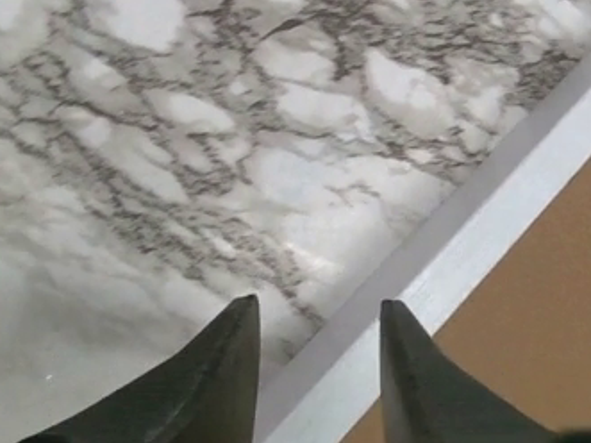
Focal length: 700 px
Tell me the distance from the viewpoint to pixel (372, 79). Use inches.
~9.2 inches
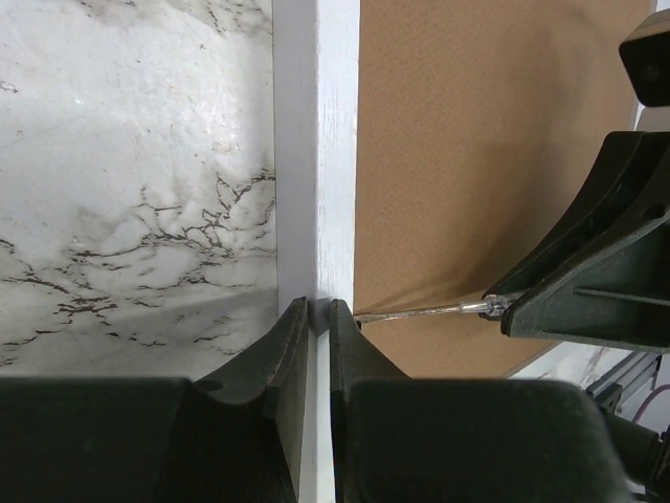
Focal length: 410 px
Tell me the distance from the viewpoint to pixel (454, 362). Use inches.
~9.0 inches
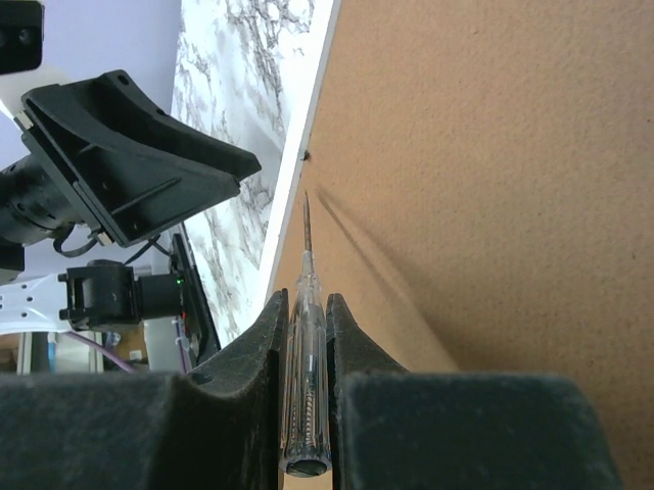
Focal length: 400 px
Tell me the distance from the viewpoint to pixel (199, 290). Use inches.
~20.9 inches
